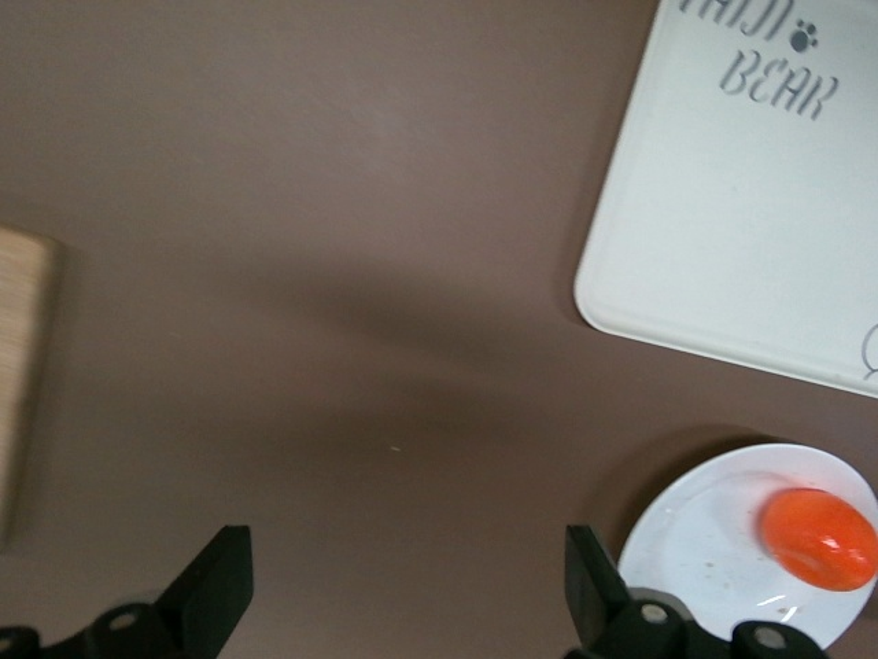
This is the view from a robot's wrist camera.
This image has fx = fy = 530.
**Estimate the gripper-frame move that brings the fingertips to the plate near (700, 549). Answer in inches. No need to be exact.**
Move 9 in to the right, 6 in down and 11 in forward.

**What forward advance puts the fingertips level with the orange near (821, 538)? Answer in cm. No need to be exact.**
About 23 cm, forward only.

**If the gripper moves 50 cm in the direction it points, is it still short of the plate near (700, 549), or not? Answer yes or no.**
No.

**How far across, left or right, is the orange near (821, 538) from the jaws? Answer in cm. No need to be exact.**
Estimate: 30 cm to the right.

